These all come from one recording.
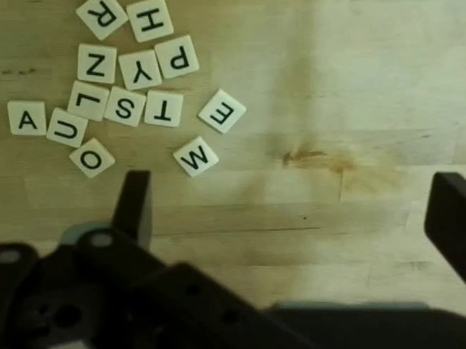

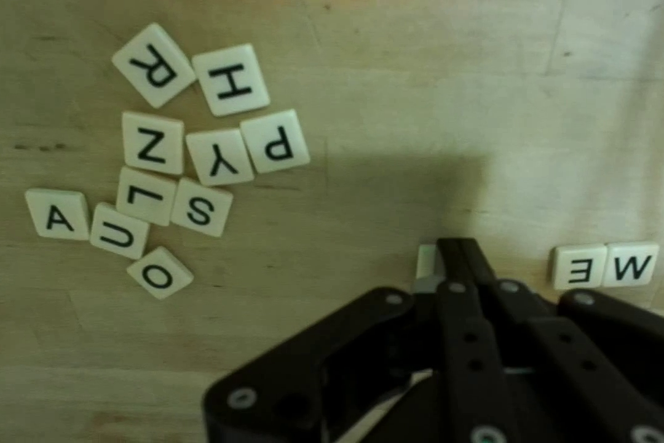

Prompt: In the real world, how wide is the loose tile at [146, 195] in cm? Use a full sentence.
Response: The real width of the loose tile at [146, 195] is roughly 1.9 centimeters.

